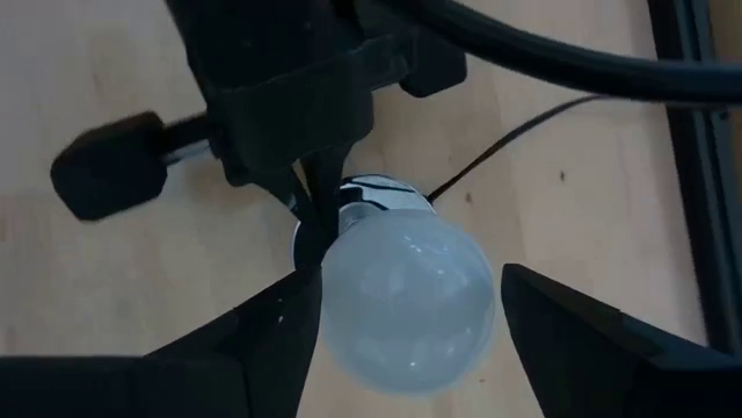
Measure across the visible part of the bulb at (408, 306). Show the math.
Real size ≈ 5.7 cm
Edges: (408, 210), (408, 394)
Size in the image = 394 - 210 = 184 px
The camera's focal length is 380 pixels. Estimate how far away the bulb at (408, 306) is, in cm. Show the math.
Distance = focal length * real size / size in the image = 380 * 5.7 / 184 = 11.8 cm
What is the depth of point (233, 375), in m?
0.056
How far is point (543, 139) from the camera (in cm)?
26.0
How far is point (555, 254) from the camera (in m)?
0.262
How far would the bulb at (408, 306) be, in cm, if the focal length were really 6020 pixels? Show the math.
Distance = focal length * real size / size in the image = 6020 * 5.7 / 184 = 186.5 cm
